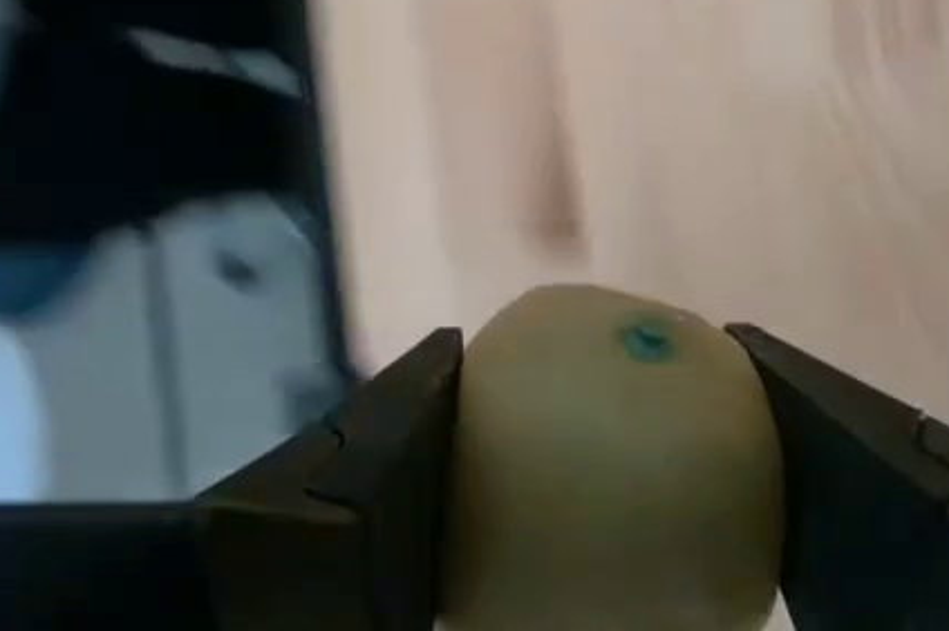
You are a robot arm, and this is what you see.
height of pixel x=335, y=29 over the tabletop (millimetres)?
0
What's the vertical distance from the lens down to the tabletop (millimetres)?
164
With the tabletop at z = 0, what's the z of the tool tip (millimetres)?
71
